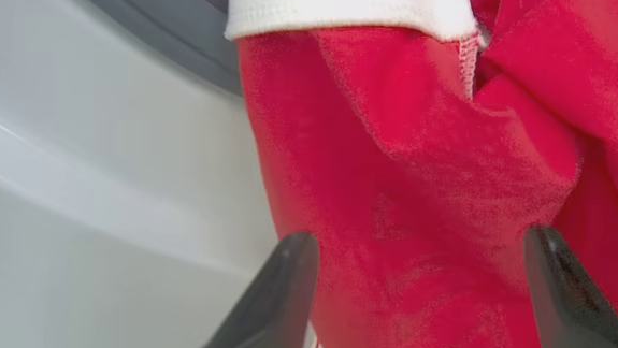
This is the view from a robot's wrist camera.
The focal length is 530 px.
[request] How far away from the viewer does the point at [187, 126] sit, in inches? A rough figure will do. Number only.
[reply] 8
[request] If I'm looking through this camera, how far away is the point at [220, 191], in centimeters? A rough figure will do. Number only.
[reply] 24
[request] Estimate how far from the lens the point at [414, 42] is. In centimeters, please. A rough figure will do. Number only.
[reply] 13
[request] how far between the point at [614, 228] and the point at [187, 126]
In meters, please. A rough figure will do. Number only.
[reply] 0.16
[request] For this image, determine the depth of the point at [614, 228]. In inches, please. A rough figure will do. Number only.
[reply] 6
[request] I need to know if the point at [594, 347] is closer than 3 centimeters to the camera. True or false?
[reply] False.
